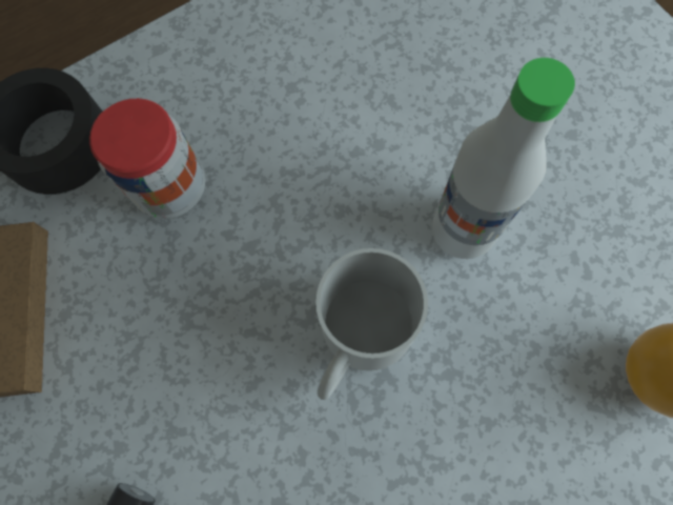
Work out how far the mug seen at column 368, row 312 is from the camera's viewpoint. Measure in m. Return JSON.
=> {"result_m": 0.498}
Which sits in front relative to the camera, the bottle seen at column 502, row 162 or the spot at pixel column 202, row 183? Return JSON.
=> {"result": "bottle seen at column 502, row 162"}
Would the spot at pixel column 565, row 181 be more than 0.8m from the camera in this shot? Return JSON.
=> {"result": false}
i need the depth for the jar seen at column 147, row 158
Measure in m. Return JSON.
=> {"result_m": 0.440}
Need depth of the spot at pixel column 126, row 133 from the camera. Measure in m. Return JSON.
=> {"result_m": 0.448}
Is it the spot at pixel column 319, row 338 or the spot at pixel column 45, row 29 that's farther from the camera? Return JSON.
=> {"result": "spot at pixel column 45, row 29"}
Depth estimate for the spot at pixel column 456, row 301, please. Measure in m. Return JSON.
=> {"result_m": 0.503}
